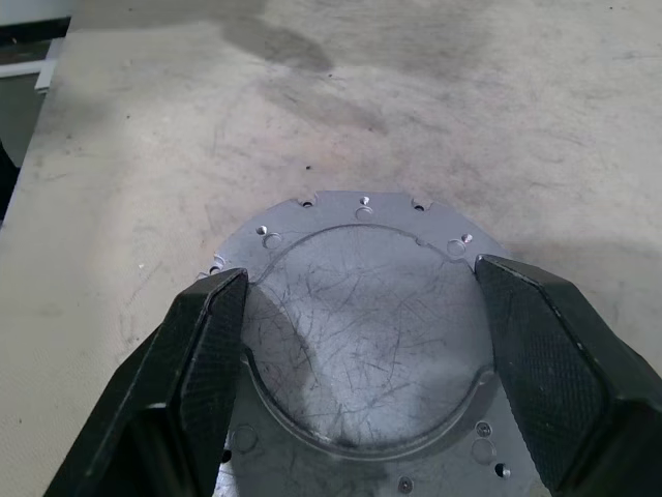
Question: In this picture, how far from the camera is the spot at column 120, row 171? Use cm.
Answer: Around 18.4 centimetres.

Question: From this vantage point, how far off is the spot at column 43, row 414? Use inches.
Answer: Around 5.2 inches.

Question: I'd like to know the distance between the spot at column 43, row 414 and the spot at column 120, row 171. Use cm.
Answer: Around 10.4 centimetres.

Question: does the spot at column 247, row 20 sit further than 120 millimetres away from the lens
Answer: Yes.

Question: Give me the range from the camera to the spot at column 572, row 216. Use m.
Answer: Around 0.152 metres.

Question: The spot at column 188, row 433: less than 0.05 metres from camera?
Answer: No.

